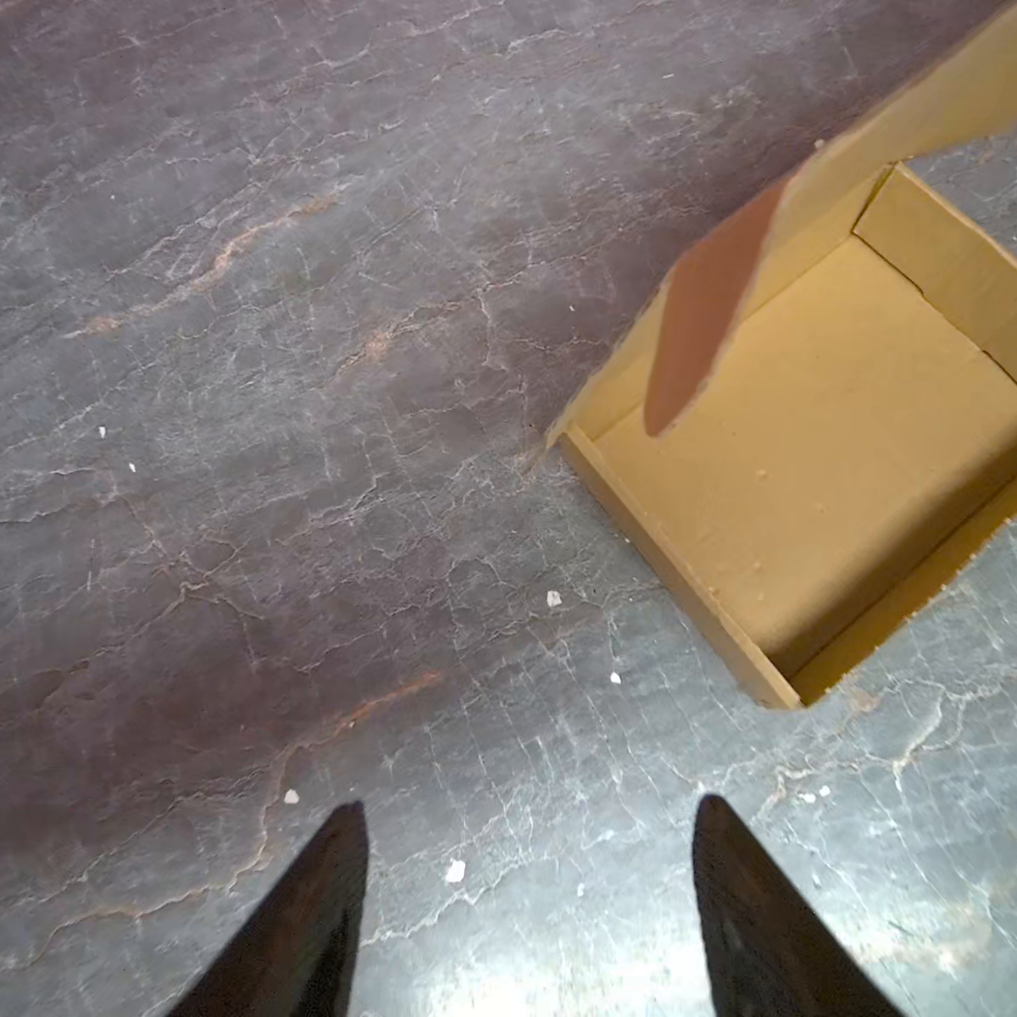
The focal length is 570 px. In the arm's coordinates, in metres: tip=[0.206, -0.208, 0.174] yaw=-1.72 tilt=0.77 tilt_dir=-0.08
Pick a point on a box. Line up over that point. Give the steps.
Box: at (841, 458)
Where the gripper would land: (549, 749)
Offset right in the picture ~ 0.144 m
Offset up in the picture ~ 0.122 m
Picture right, in the arm's axes = (cos(yaw), sin(yaw)) = (cos(-1.72), sin(-1.72)) = (-0.149, -0.989)
Picture up, in the arm's axes = (-sin(yaw), cos(yaw)) = (0.989, -0.149)
Move = offset right * picture right + offset up * picture up = 0.144 * (-0.149, -0.989) + 0.122 * (0.989, -0.149) = (0.099, -0.161) m
New position = tip + move = (0.206, -0.208) + (0.099, -0.161) = (0.305, -0.369) m
Distance to move = sqrt(0.099**2 + (-0.161)**2) = 0.189 m
Already lined up (within 0.02 m)? 0.189 >= 0.02, so no
